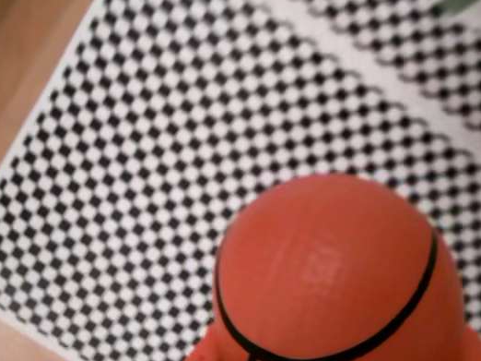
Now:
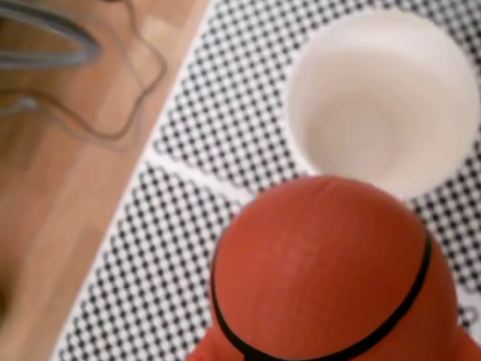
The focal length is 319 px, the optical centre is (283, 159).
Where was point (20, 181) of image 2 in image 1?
out of view
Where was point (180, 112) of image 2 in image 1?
out of view
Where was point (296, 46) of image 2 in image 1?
out of view
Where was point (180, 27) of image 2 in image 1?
out of view
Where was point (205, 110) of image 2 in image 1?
out of view
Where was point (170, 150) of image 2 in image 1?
out of view
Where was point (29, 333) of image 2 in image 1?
out of view
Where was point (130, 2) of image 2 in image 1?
out of view
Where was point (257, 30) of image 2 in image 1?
out of view
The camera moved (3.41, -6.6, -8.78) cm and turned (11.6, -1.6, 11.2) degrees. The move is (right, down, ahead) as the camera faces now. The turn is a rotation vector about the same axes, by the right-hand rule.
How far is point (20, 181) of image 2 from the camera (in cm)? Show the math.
Same point in image 1: out of view, so can't triangulate
Depth by eye ≈ 86.7 cm
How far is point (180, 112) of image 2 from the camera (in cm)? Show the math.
Same point in image 1: out of view, so can't triangulate
Depth by eye ≈ 26.1 cm
